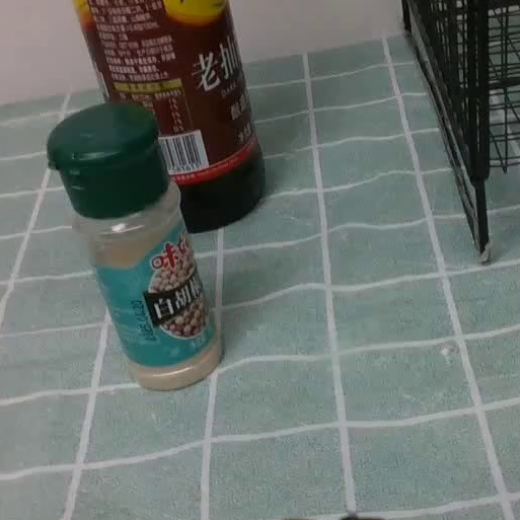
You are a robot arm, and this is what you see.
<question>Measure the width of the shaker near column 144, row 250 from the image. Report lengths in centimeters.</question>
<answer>3.4 centimeters</answer>
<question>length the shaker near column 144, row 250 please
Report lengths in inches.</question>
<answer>4.2 inches</answer>
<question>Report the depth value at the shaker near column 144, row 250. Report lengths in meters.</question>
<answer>0.308 meters</answer>
